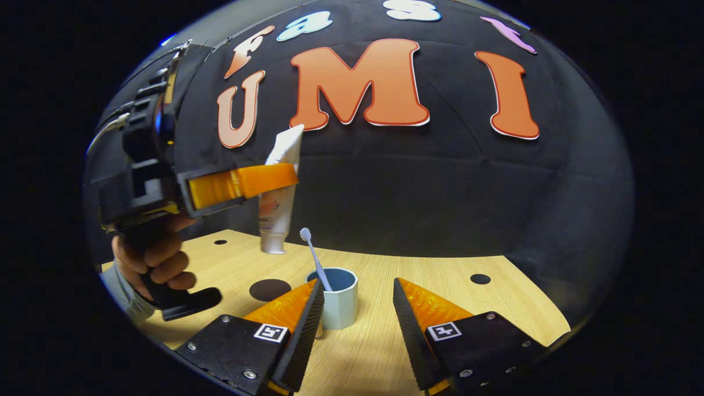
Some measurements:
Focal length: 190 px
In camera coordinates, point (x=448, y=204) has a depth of 43.2 centimetres.
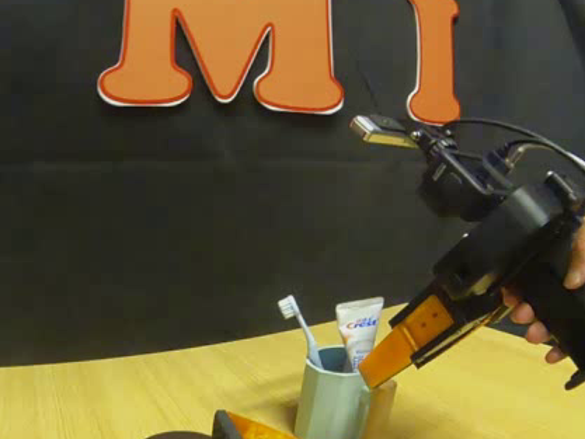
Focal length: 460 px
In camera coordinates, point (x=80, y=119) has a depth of 49.8 centimetres.
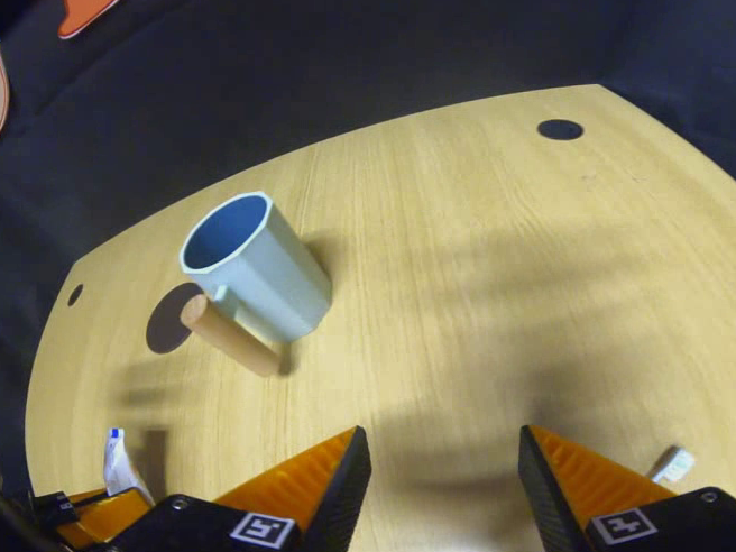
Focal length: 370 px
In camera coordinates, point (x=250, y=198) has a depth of 23.9 centimetres.
